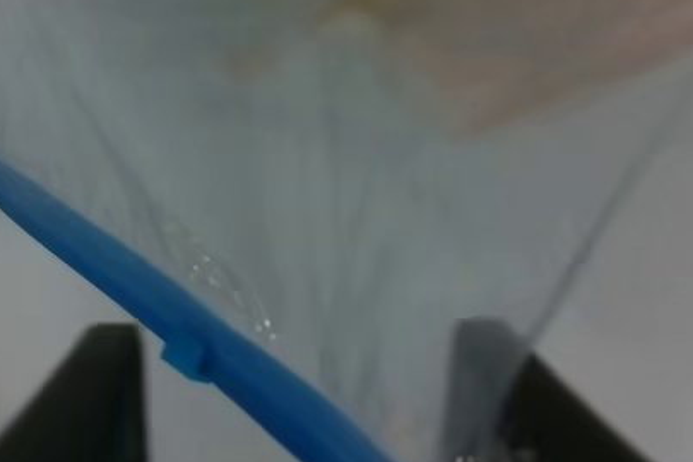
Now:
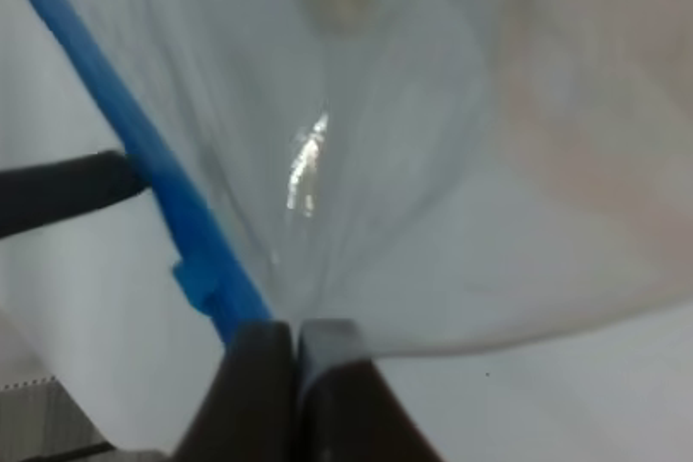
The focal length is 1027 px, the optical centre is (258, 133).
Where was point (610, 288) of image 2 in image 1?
hidden
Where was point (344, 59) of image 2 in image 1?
[256, 230]
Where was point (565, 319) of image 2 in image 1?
out of view
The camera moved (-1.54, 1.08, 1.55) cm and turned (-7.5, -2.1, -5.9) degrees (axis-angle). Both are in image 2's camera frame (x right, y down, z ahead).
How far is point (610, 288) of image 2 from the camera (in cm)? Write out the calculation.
Match in image 1: hidden, so can't triangulate
Depth ≈ 24.1 cm
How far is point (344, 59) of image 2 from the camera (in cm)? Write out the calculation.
Match in image 1: (256, 230)
Lens distortion: small
Without the rotation = (256, 230) rotated by (7.5, 2.1, 5.9) degrees = (291, 97)
Parallax in x = 291 − 344 = -53 px
Pixels from centre = 291 − 258 = 33 px
Depth = (focal length × move right − pixels from centre × move ahead) / parallax = (1027 × (-1.54) − 33 × 1.55) / (-53) = (-1581.58 − 51.15) / (-53) = -1632.73 / (-53) = 30.8 cm
